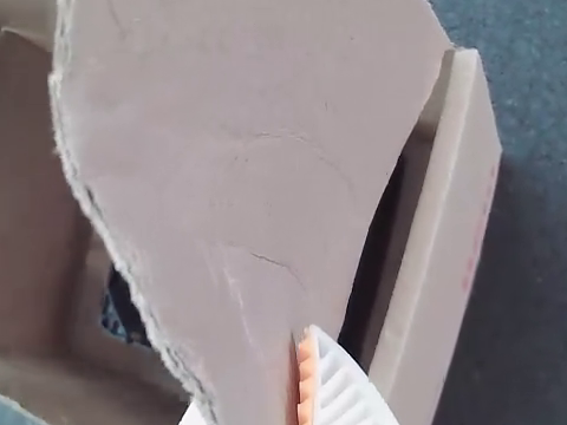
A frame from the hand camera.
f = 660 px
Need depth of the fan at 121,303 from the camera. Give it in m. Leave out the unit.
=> 0.235
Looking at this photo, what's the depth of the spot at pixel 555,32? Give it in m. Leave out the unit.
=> 0.221
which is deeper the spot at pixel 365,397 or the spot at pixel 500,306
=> spot at pixel 500,306
